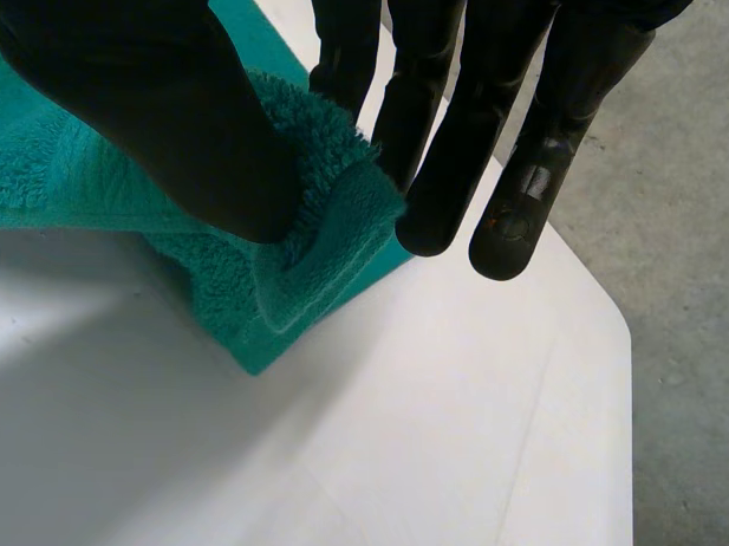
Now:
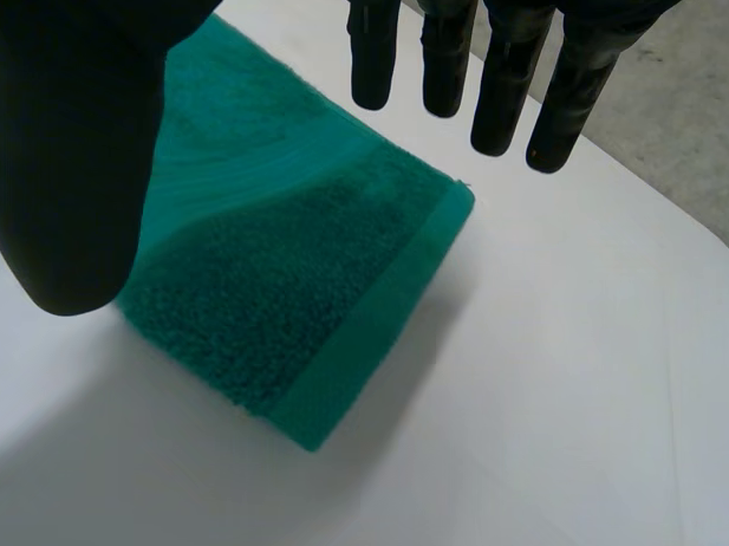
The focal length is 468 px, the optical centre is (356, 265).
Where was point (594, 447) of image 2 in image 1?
[439, 497]
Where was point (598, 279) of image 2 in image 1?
[491, 346]
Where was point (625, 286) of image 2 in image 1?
[514, 354]
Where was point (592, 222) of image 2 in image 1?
[505, 289]
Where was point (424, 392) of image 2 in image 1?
[307, 439]
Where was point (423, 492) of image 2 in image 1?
[284, 523]
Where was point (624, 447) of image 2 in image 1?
[465, 499]
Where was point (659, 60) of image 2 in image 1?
[602, 148]
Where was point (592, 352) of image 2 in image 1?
[464, 414]
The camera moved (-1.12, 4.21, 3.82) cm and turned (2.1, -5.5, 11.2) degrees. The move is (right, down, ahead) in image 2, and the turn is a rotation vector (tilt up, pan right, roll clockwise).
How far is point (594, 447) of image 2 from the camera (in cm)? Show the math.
Match in image 1: (439, 497)
Lens distortion: small
Without the rotation = (439, 497) rotated by (-2.1, 5.5, -11.2) degrees = (536, 499)
Shift in x = 536 − 594 = -58 px
Pixels from centre = 536 − 356 = 180 px
Depth = (focal length × move right − pixels from centre × move ahead) ÷ shift = (468 × (-1.12) − 180 × 3.82) ÷ (-58) = (-524.16 − 687.6) ÷ (-58) = -1211.76 ÷ (-58) = 20.9 cm
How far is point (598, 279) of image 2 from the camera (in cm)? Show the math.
Match in image 1: (491, 346)
Lens distortion: small
Without the rotation = (491, 346) rotated by (-2.1, 5.5, -11.2) degrees = (558, 333)
Shift in y = 333 − 279 = 54 px
Pixels from centre = 333 − 265 = 68 px
Depth = (focal length × move down − pixels from centre × move ahead) ÷ shift = (468 × 4.21 − 68 × 3.82) ÷ 54 = (1970.28 − 259.76) ÷ 54 = 1710.52 ÷ 54 = 31.7 cm
